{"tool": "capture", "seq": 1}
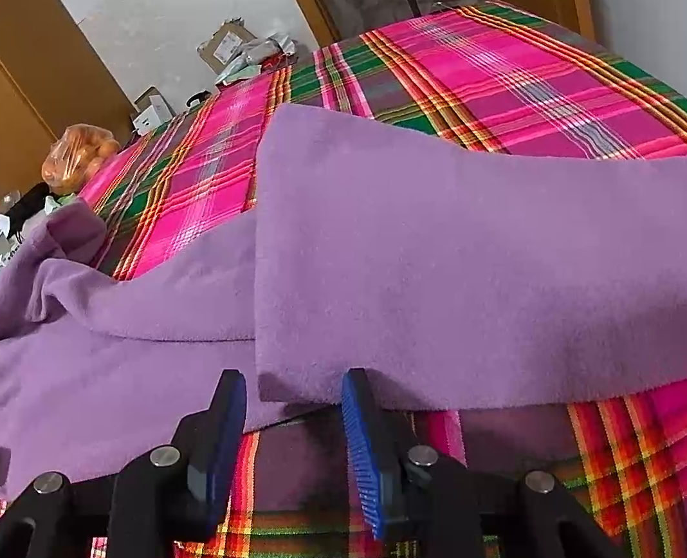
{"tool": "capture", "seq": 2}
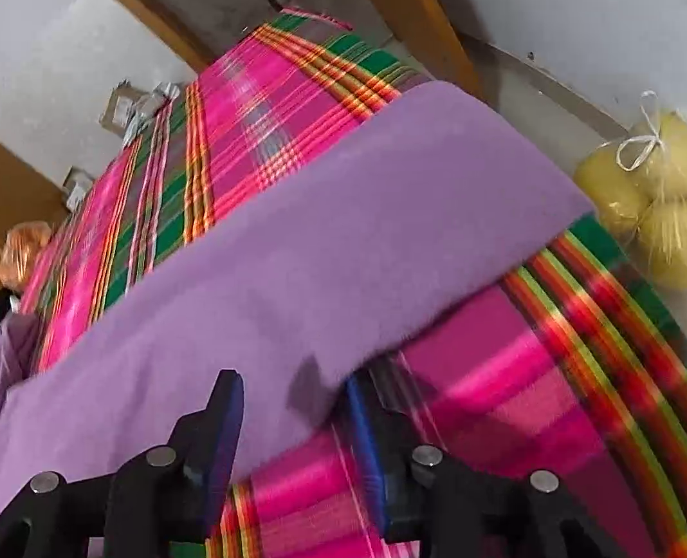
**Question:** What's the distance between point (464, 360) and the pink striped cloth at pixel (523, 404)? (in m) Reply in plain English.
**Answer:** From point (464, 360) to the pink striped cloth at pixel (523, 404) it is 0.024 m.

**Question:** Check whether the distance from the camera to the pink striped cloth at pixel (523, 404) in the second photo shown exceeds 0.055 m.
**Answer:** yes

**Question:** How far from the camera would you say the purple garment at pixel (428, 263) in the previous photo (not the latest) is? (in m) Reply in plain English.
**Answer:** From the look of it, the purple garment at pixel (428, 263) in the previous photo (not the latest) is 0.135 m from the camera.

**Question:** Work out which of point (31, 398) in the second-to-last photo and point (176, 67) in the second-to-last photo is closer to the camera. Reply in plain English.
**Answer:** Of point (176, 67) in the second-to-last photo and point (31, 398) in the second-to-last photo, the one nearer the lens is point (31, 398) in the second-to-last photo.

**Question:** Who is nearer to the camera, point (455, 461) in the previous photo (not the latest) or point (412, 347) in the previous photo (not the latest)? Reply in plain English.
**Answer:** Between point (412, 347) in the previous photo (not the latest) and point (455, 461) in the previous photo (not the latest), the nearer to the camera turns out to be point (455, 461) in the previous photo (not the latest).

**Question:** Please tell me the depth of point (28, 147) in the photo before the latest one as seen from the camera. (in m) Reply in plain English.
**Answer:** The camera sees point (28, 147) in the photo before the latest one at a depth of 1.123 m.

